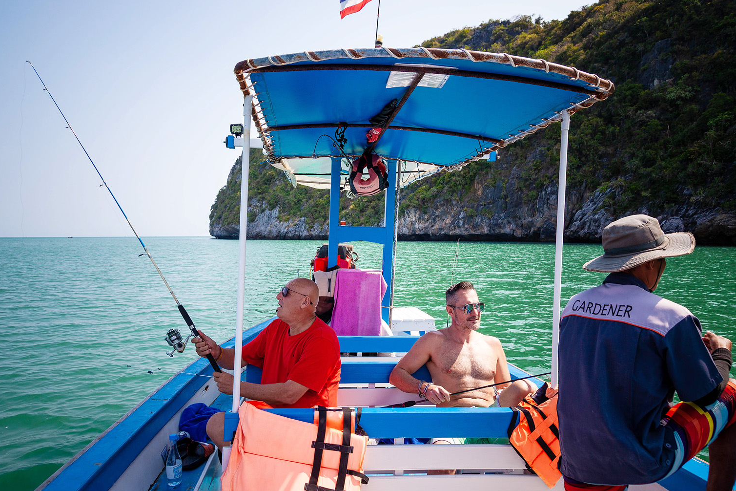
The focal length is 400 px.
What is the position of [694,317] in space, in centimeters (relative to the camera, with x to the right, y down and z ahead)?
(100, 22, 125)

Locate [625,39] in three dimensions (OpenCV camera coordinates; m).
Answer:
(28.41, -22.72, 44.54)

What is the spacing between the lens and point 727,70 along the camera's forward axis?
35491mm

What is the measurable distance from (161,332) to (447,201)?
49.8 metres

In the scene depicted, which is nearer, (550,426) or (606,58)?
(550,426)

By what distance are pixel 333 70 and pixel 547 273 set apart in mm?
19065

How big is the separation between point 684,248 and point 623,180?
4370cm

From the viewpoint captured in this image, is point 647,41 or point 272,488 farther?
point 647,41

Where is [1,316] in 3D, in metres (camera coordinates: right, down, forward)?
(-10.91, 2.10, 11.72)

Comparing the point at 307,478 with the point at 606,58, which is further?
the point at 606,58

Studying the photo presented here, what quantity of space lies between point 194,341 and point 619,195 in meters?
43.5

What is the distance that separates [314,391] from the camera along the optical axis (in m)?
2.15

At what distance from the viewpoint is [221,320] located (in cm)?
1229

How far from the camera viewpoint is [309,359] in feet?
7.14

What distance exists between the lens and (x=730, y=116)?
108 feet

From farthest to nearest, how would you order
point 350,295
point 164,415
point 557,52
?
1. point 557,52
2. point 350,295
3. point 164,415

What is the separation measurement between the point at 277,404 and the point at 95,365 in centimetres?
741

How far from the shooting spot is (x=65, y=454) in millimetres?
4514

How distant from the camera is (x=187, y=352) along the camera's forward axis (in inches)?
336

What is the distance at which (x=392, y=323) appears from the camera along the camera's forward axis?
18.2 ft

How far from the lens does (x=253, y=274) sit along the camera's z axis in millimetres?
23278

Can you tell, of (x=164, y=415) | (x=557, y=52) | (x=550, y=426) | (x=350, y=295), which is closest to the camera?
(x=550, y=426)

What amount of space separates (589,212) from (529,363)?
123 ft
